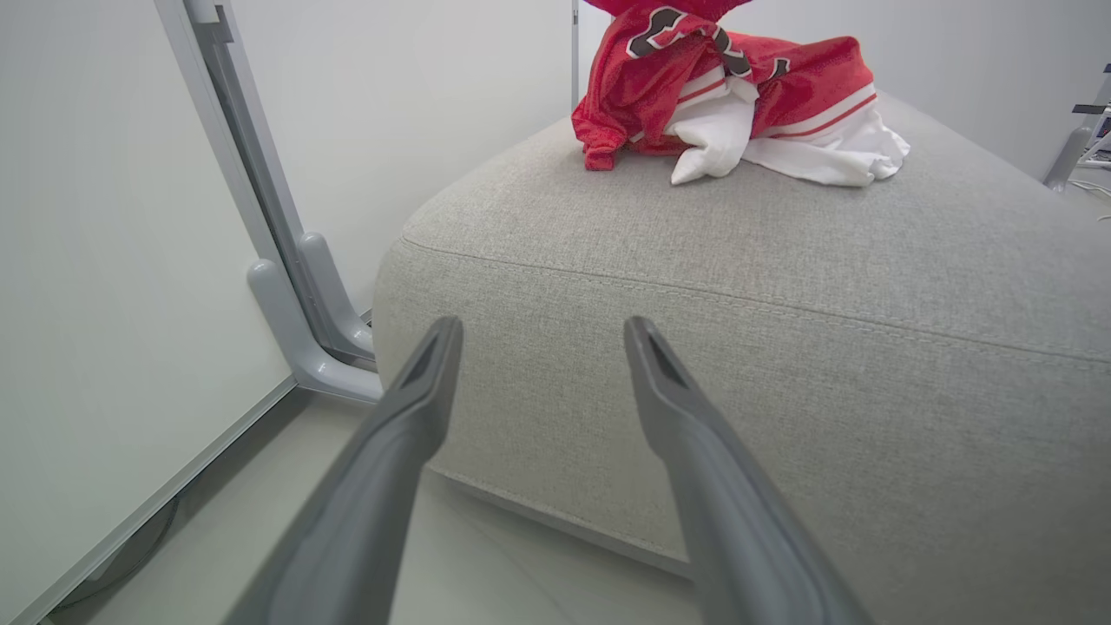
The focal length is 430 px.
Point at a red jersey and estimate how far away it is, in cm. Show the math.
Position in the image: (694, 95)
Opposite edges: (588, 92), (876, 93)
Span in the image = √((876 - 588)² + (93 - 92)²) = 288 px
Physical span ≈ 20.8 cm
Depth = focal length · physical span / span in the image = 430 · 20.8 / 288 = 31.1 cm
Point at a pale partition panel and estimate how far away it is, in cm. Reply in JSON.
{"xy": [104, 216], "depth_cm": 35.8}
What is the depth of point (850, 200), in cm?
27.2
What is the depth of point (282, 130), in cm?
50.9
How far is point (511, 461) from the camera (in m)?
0.341
